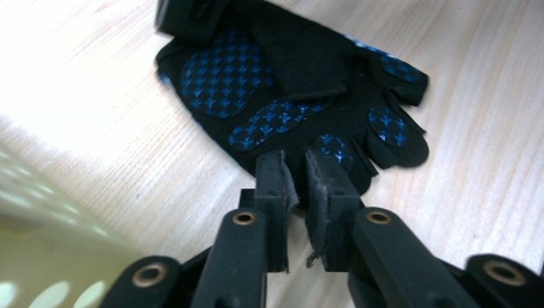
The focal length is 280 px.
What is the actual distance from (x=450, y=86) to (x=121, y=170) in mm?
158

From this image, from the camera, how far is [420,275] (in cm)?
5.0

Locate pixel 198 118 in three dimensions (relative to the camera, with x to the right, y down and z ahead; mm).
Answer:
(-30, -14, 113)

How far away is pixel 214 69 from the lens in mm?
124

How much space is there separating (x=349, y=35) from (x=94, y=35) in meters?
0.153

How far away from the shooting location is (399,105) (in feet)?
0.343

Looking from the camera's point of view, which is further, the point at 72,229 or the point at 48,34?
the point at 48,34

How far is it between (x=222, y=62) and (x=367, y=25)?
8.4cm

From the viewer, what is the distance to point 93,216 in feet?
0.387

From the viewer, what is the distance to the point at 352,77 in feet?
0.367

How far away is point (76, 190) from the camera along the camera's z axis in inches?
4.89

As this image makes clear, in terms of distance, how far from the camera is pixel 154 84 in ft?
0.485

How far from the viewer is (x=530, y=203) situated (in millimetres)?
104

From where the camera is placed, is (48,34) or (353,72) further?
(48,34)

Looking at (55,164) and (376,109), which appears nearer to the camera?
(376,109)

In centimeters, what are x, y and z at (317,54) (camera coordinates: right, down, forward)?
(1.9, -4.2, 11.7)
